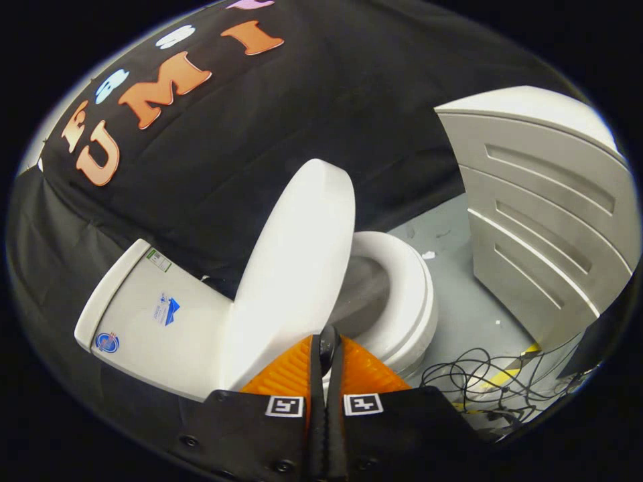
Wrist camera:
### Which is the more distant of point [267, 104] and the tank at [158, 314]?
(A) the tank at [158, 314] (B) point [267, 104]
(B) point [267, 104]

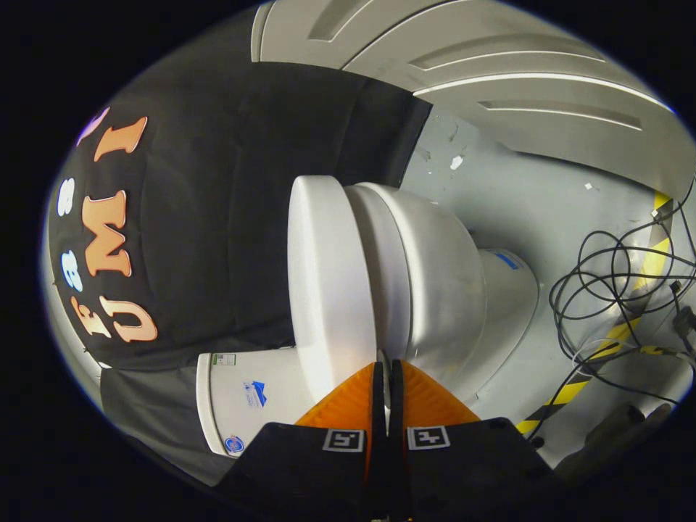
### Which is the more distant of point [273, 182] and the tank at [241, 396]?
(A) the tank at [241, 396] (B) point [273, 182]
(B) point [273, 182]

